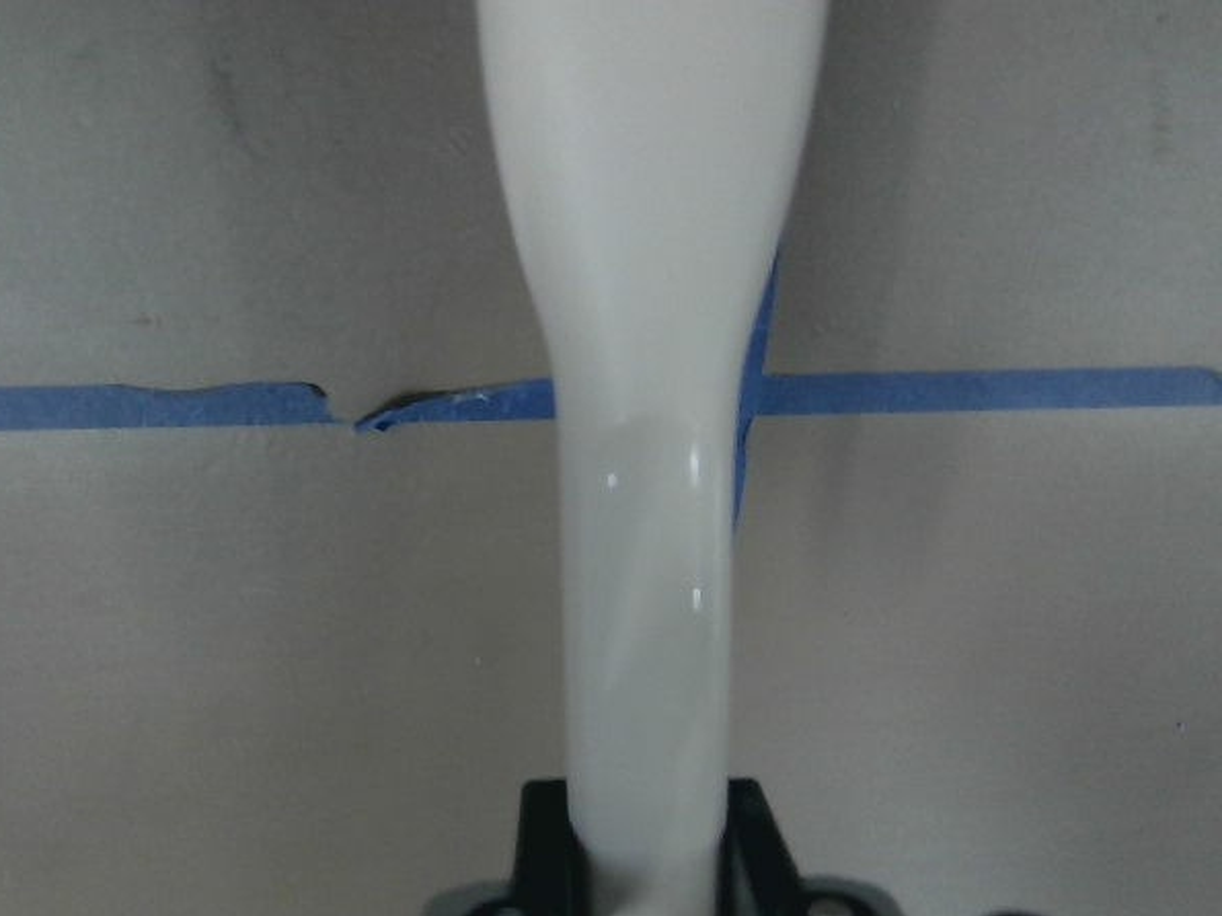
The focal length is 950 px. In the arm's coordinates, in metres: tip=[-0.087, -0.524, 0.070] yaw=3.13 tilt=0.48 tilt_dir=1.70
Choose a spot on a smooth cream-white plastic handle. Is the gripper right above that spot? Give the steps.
Smooth cream-white plastic handle: at (650, 118)
Spot straight below the gripper: (639, 839)
Gap right in the picture ≈ 0.001 m
Gap up in the picture ≈ 0.112 m
Picture right, in the arm's axes = (cos(yaw), sin(yaw)) = (cos(3.13), sin(3.13)) = (-1.000, 0.012)
Picture up, in the arm's axes = (-sin(yaw), cos(yaw)) = (-0.012, -1.000)
Move = gap right × picture right + gap up × picture up = 0.001 × (-1.000, 0.012) + 0.112 × (-0.012, -1.000) = (-0.002, -0.112) m
Target = tip + move = (-0.087, -0.524) + (-0.002, -0.112) = (-0.089, -0.636) m
Distance to move = √((-0.002)² + (-0.112)²) = 0.112 m
Lined up (within 0.02 m)? 0.112 ≥ 0.02, so no
